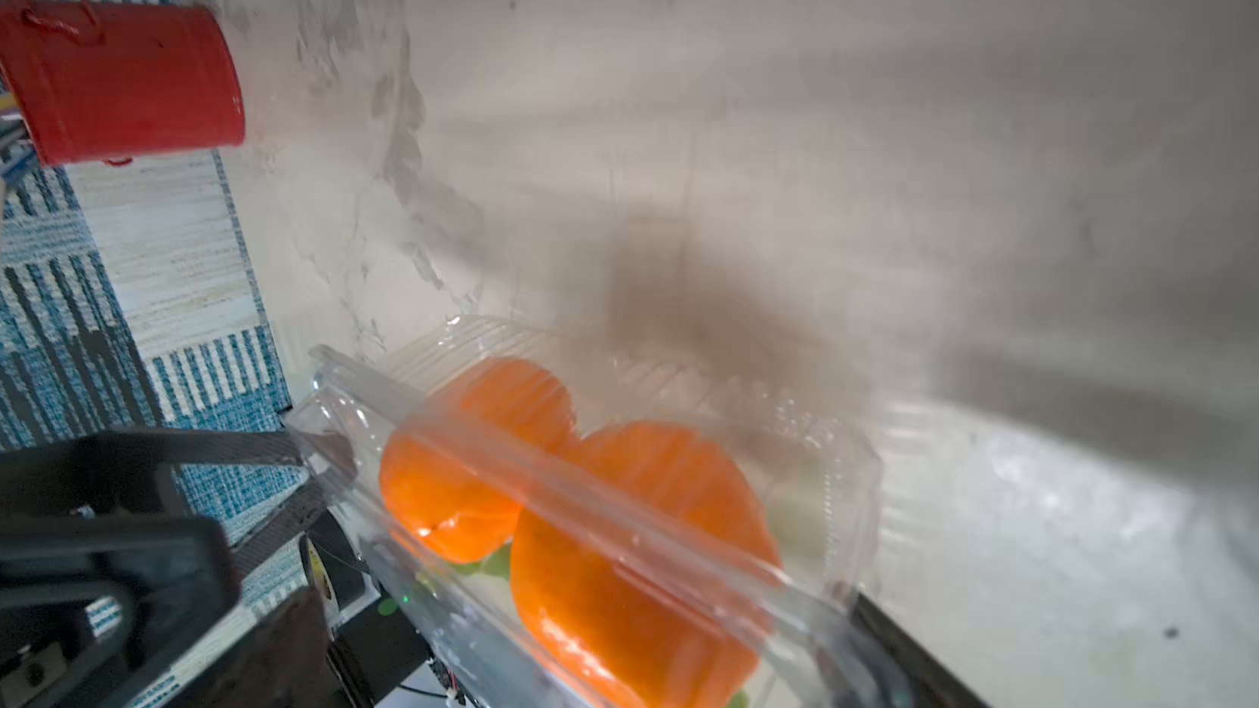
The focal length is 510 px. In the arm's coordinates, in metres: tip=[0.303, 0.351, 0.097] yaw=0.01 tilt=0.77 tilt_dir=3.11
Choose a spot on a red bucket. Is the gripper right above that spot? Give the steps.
Red bucket: at (120, 75)
Spot straight below the gripper: (769, 426)
Gap right in the picture: about -0.406 m
Gap up in the picture: about 0.085 m
Picture right, in the arm's axes = (cos(yaw), sin(yaw)) = (cos(0.01), sin(0.01)) = (1.000, 0.010)
Picture up, in the arm's axes = (-sin(yaw), cos(yaw)) = (-0.010, 1.000)
Move = gap right * picture right + gap up * picture up = -0.406 * (1.000, 0.010) + 0.085 * (-0.010, 1.000) = (-0.407, 0.081) m
Goal = tip + move = (0.303, 0.351) + (-0.407, 0.081) = (-0.104, 0.432) m
Length of the move = sqrt((-0.407)^2 + 0.081^2) = 0.415 m
Lined up (within 0.02 m)? 0.415 >= 0.02, so no
